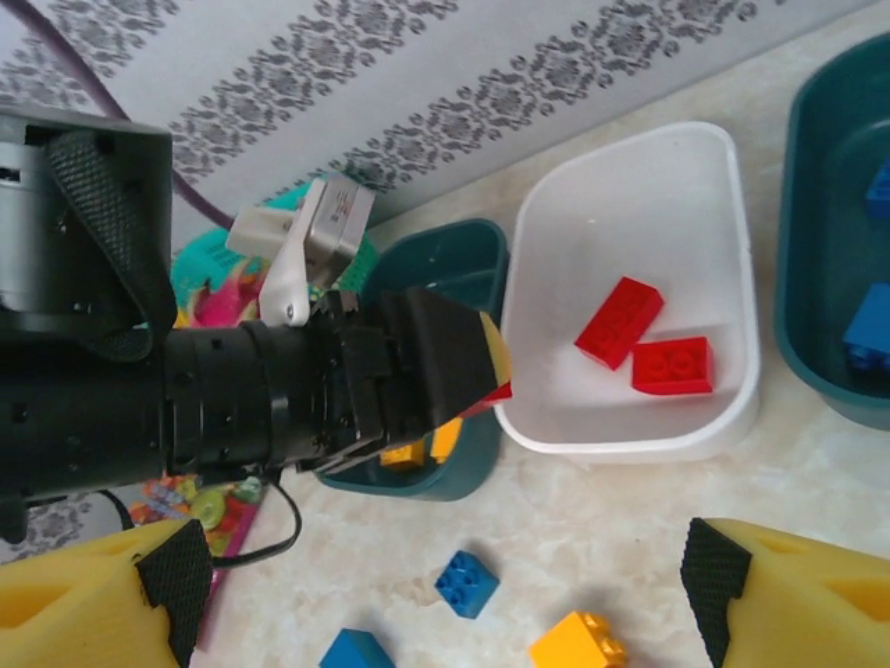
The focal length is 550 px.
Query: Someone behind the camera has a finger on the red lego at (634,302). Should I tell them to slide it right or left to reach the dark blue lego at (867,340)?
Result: right
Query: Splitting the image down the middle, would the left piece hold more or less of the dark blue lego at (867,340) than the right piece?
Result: less
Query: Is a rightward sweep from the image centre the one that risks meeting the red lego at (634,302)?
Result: yes
